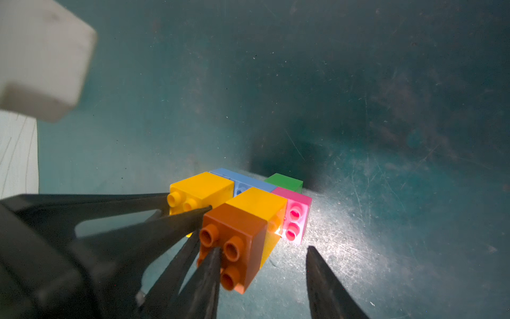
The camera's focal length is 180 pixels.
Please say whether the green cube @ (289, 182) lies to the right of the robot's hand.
Yes
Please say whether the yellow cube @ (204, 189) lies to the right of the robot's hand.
No
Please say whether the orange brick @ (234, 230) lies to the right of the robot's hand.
No
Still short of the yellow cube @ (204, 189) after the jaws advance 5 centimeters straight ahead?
No
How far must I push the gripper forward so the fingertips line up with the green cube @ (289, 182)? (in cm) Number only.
7.5
